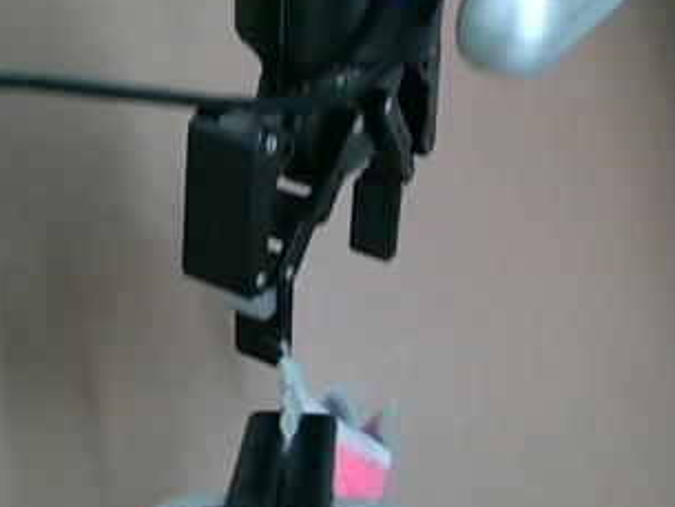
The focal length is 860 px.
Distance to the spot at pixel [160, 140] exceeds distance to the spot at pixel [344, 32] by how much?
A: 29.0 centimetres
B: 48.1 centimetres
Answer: A
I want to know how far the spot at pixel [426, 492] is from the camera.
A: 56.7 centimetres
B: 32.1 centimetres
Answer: A
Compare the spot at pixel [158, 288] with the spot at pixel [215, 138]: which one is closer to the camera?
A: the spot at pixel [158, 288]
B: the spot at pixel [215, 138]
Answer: B
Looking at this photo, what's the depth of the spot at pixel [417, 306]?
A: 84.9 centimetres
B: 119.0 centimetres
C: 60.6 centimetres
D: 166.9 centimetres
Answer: C
